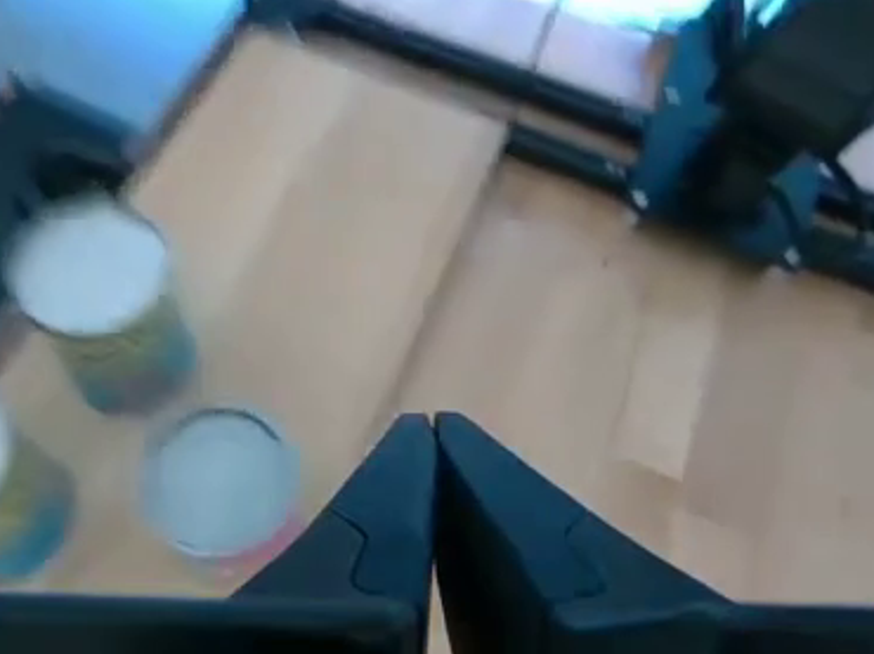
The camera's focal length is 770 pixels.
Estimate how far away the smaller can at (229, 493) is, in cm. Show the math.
True size ≈ 6.4 cm
Opposite edges: (140, 493), (298, 493)
Size in the image = 298 - 140 = 158 px
Depth = focal length · true size / size in the image = 770 · 6.4 / 158 = 31.2 cm
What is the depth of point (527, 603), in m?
0.063
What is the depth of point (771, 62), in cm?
41.9
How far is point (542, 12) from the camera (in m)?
0.620
